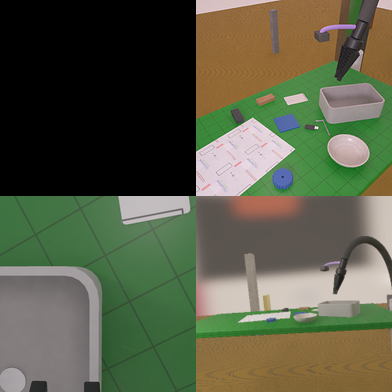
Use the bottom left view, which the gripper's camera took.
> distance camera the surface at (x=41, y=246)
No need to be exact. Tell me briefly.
It's about 25 centimetres away.
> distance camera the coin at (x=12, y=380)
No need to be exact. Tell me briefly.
It's about 25 centimetres away.
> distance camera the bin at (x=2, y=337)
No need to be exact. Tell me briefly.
It's about 25 centimetres away.
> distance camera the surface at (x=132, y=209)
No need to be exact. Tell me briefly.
It's about 24 centimetres away.
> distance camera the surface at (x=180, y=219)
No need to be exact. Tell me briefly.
It's about 24 centimetres away.
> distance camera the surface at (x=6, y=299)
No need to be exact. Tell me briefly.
It's about 25 centimetres away.
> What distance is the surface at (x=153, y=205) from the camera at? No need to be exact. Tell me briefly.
Depth: 24 centimetres.
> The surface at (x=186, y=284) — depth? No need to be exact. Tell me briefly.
I'd estimate 25 centimetres.
